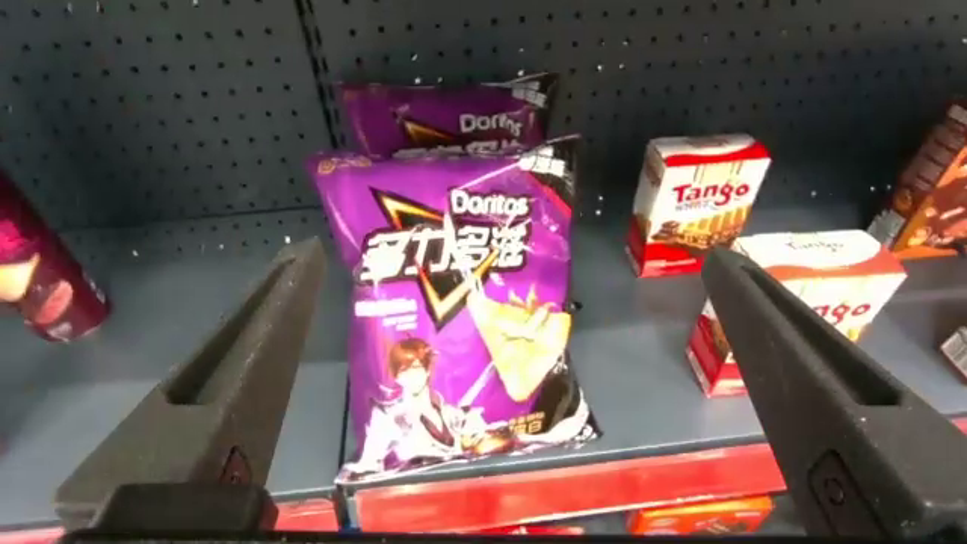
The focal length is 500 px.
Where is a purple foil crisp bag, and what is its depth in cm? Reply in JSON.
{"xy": [451, 224], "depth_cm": 33.4}
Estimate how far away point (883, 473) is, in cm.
6.9
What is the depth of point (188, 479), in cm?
6.5
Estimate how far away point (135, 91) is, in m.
0.449
